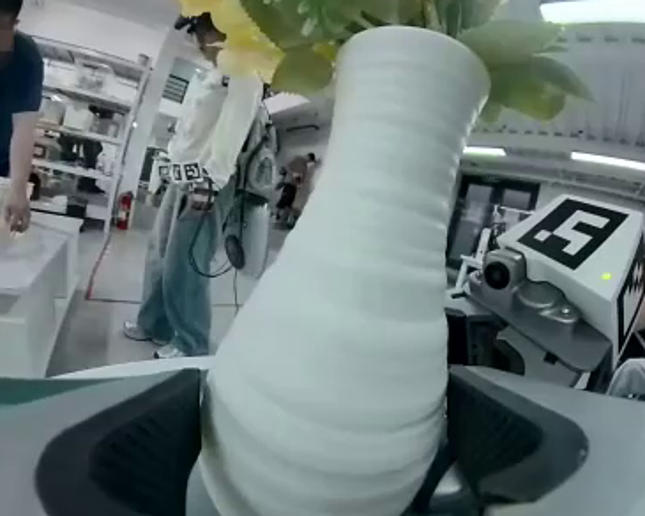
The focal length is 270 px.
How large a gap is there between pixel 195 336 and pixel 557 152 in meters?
4.815

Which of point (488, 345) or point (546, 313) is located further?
point (488, 345)

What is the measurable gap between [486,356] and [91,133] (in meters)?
3.433

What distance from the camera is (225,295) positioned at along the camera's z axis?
205.2 cm

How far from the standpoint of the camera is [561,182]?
386.4 cm

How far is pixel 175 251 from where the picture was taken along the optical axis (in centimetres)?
99.7

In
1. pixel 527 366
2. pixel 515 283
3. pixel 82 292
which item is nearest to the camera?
pixel 527 366

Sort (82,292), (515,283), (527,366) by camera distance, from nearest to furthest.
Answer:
(527,366) → (515,283) → (82,292)

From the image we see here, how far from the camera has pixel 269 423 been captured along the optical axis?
0.215ft

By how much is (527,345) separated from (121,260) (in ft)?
8.453

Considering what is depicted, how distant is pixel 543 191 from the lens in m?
4.226

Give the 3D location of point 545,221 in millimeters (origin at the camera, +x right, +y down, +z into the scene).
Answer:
(166, -25, 163)

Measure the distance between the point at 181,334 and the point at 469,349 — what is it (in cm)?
121.4

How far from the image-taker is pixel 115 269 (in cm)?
175.5

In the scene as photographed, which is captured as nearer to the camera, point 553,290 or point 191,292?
point 553,290

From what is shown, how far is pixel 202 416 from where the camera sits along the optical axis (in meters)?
0.078

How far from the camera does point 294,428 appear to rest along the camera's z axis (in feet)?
0.212

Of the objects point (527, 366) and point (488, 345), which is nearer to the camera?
point (527, 366)

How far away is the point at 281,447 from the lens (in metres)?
0.065

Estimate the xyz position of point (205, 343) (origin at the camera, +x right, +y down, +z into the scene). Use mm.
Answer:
(-547, 407, 1178)

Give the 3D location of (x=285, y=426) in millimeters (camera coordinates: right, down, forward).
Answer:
(-10, 45, 65)

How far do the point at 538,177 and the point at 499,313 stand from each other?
19.421ft

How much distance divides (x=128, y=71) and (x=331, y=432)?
3.688m
